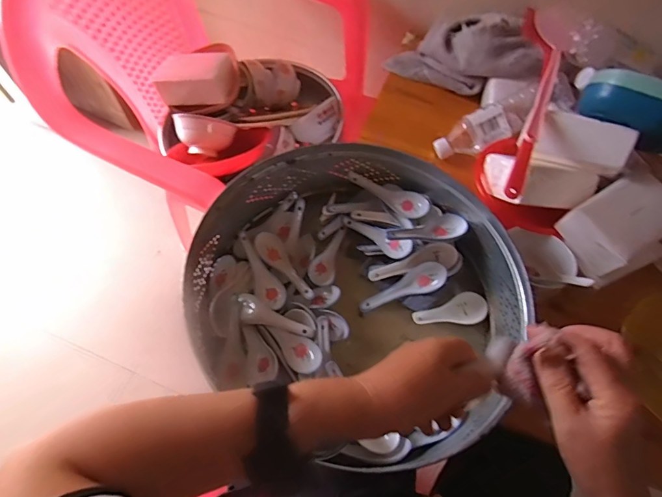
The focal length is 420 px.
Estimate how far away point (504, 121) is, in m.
0.652
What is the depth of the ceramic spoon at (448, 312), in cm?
58.3
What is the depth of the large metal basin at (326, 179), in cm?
56.0
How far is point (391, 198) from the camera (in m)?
0.609
